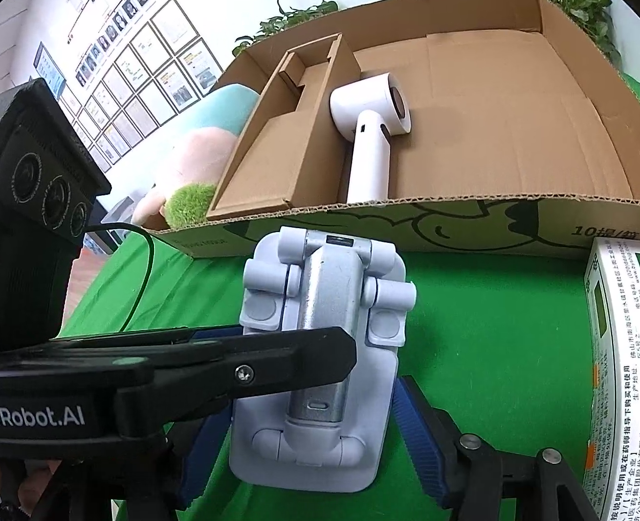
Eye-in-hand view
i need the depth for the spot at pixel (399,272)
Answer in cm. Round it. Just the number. 12
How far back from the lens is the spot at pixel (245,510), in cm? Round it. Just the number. 12
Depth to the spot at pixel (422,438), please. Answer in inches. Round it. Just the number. 3
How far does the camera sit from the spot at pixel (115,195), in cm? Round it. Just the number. 270
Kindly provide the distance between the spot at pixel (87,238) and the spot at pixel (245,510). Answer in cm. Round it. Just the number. 440
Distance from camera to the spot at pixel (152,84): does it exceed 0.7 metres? yes
